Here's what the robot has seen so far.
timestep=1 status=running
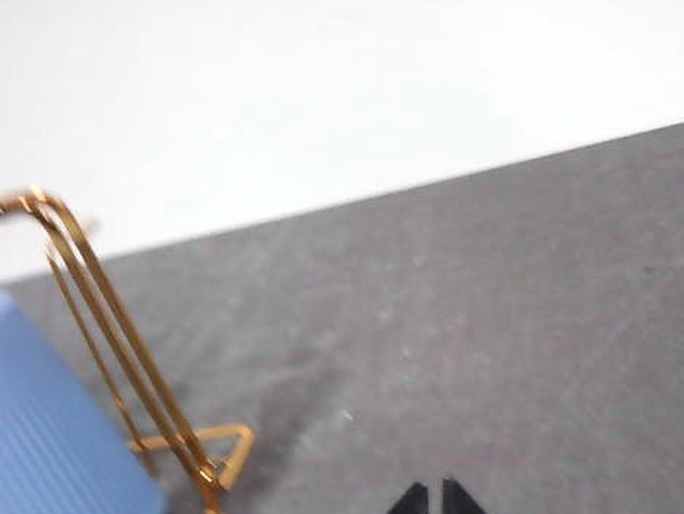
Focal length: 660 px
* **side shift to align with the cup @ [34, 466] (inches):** left: 6
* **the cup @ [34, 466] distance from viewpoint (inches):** 10
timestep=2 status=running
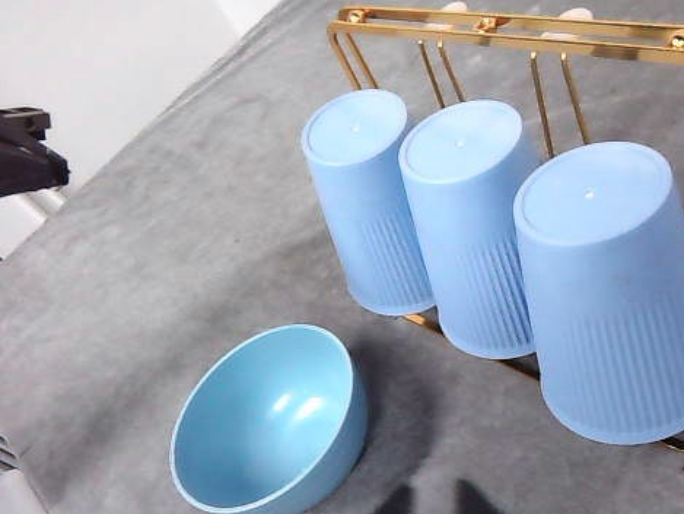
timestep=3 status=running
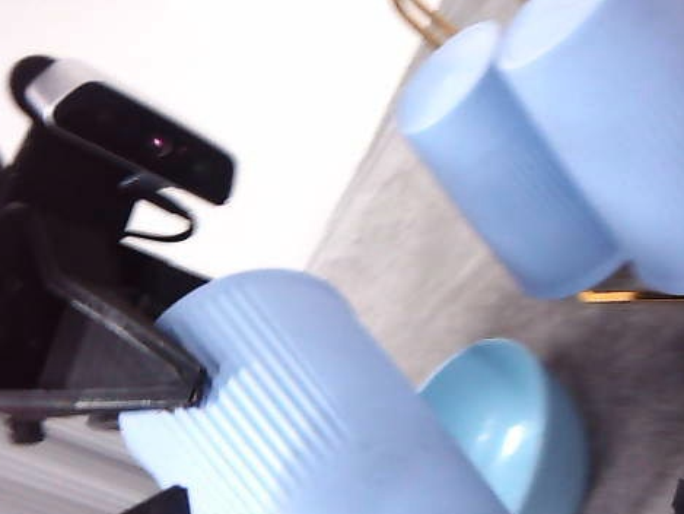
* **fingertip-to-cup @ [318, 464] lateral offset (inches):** left: 1
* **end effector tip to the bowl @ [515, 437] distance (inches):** 9
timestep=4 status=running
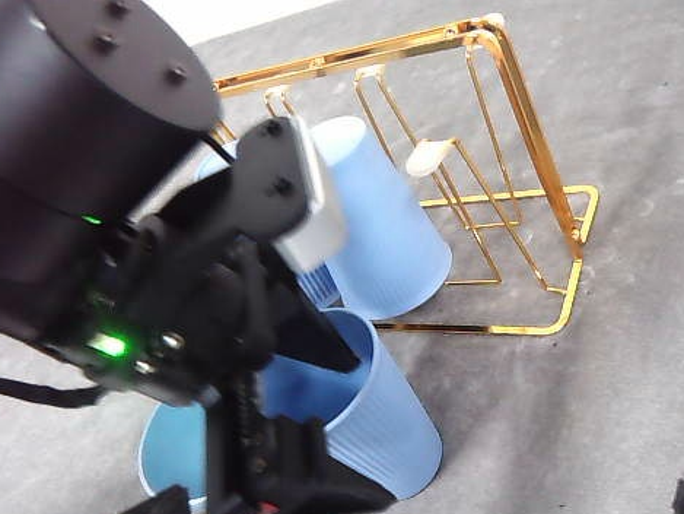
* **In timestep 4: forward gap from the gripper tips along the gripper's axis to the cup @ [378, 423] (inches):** 8
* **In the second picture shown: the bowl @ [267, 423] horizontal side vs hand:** left
